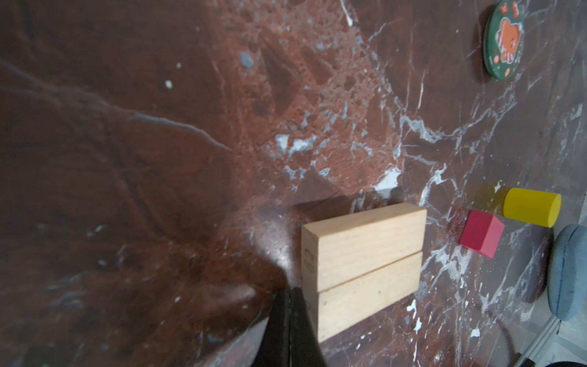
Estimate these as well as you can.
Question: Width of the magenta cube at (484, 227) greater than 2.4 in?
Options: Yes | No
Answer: No

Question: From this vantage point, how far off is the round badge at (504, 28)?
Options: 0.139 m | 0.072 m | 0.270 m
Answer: 0.139 m

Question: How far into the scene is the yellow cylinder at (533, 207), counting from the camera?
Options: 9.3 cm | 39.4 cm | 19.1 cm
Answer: 19.1 cm

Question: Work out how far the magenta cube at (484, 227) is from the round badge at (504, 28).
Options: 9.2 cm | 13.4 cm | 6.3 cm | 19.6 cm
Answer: 13.4 cm

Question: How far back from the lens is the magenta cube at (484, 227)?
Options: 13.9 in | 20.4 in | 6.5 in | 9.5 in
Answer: 6.5 in

